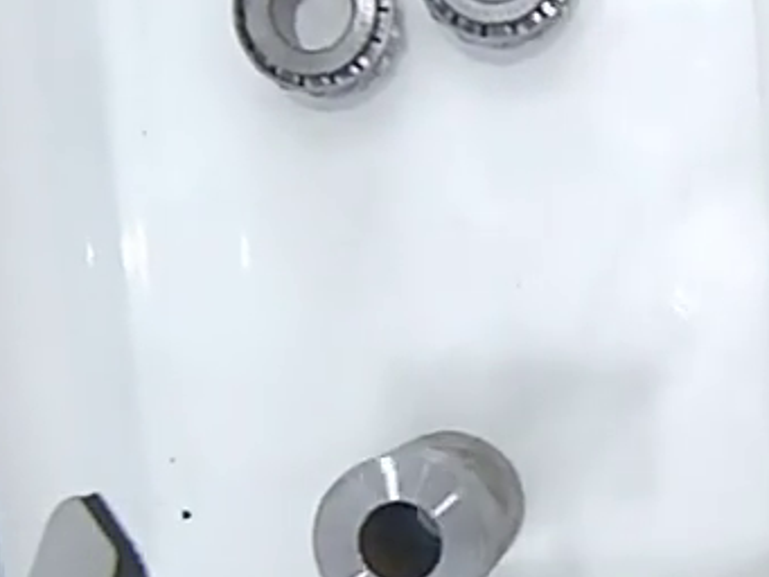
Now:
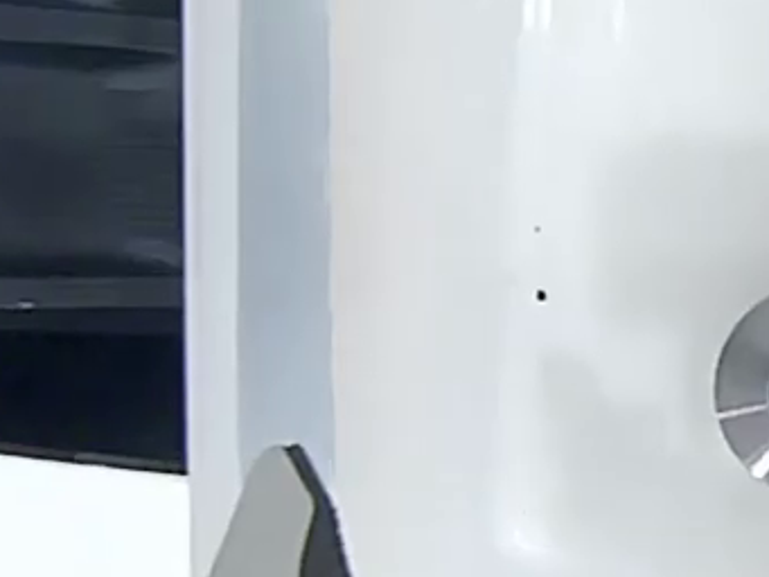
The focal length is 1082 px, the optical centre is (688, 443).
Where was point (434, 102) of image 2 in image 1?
[59, 376]
